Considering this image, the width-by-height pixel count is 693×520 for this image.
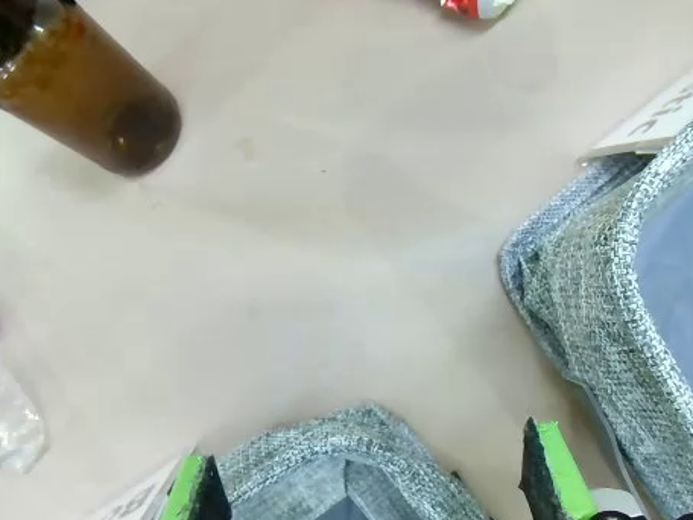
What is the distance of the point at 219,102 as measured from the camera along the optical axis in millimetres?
283

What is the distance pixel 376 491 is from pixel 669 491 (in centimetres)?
12.4

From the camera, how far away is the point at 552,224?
237 mm

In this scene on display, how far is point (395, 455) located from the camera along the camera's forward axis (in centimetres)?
16.8

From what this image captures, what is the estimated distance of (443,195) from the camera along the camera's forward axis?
10.03 inches

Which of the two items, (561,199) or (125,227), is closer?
(561,199)

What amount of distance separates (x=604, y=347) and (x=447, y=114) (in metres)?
0.15

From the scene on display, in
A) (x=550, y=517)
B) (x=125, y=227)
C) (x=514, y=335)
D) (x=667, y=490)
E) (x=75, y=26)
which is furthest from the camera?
(x=125, y=227)

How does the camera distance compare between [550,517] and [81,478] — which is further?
[81,478]

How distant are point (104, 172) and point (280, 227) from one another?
0.11m

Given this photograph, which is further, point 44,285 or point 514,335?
point 44,285

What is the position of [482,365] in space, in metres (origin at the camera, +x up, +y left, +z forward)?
(-0.047, -0.061, 0.239)

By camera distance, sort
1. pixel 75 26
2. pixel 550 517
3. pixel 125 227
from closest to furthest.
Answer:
1. pixel 550 517
2. pixel 75 26
3. pixel 125 227

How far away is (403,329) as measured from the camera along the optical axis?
0.25 m

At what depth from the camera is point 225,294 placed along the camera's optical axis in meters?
0.26

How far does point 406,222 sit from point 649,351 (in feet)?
0.48

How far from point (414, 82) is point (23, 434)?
276 mm

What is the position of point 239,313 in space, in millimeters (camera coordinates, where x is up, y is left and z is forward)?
(-26, 51, 260)

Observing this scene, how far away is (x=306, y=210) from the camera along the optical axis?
264 mm

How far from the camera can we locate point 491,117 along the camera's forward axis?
0.26 metres

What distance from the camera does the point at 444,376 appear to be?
0.789 feet

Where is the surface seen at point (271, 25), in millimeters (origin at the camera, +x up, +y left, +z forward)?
(131, 41, 287)

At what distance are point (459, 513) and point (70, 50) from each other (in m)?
0.23
